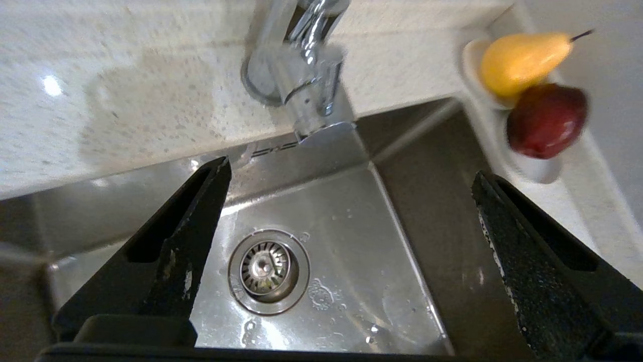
- Please report the distance between the lens and pixel (376, 121). Answer in m. No need to be exact. Reply in plain English.
- It's 0.41 m away.
- Guess how far the drain at pixel (266, 269) is from the lens. Answer in m. No need to be exact. Reply in plain English.
- The camera is 0.47 m from the drain at pixel (266, 269).
- Find which of pixel (428, 204) and pixel (576, 155) lies farther from the camera. Reply in plain English.
- Farther: pixel (428, 204)
- How far does the camera sit from pixel (550, 161) in m? No need to be exact. Reply in plain English.
- 0.43 m or so.
- Pixel (621, 299): more than 0.04 m from the lens or not?
- Yes
